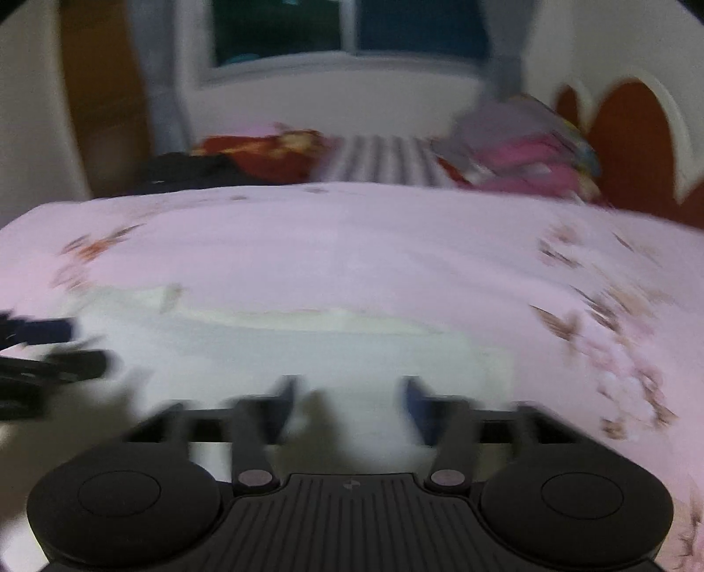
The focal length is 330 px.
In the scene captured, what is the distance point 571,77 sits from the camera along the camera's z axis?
109.3cm

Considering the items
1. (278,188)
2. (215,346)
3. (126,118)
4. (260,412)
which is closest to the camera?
(260,412)

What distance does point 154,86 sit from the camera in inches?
51.64

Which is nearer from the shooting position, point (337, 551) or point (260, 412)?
point (337, 551)

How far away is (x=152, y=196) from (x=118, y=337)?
0.34 meters

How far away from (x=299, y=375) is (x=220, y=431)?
12.6 centimetres

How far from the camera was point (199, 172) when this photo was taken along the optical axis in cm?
97.3

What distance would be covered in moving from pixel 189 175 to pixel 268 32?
1160 mm

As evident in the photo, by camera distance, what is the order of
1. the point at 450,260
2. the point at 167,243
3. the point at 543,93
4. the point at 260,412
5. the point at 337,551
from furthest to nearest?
the point at 543,93 > the point at 167,243 > the point at 450,260 > the point at 260,412 > the point at 337,551

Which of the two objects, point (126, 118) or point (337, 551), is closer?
point (337, 551)

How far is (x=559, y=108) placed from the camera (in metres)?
1.26

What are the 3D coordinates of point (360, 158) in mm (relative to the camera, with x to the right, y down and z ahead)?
(41, -650, 1350)

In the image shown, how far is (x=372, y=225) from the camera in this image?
339 millimetres

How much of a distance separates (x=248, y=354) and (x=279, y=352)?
0.02 meters

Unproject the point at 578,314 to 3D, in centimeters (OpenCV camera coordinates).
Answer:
(20.5, 0.8, 24.5)

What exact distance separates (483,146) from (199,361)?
4.268 feet

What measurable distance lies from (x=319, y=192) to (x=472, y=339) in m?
0.28

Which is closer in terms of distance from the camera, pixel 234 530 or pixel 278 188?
pixel 234 530

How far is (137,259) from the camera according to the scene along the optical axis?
1.021ft

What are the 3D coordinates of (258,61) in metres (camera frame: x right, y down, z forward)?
(-0.524, -1.376, 1.416)

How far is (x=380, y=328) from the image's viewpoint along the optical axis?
0.23m

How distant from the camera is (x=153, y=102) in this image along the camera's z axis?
1.37 metres

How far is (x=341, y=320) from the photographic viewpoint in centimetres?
24.0
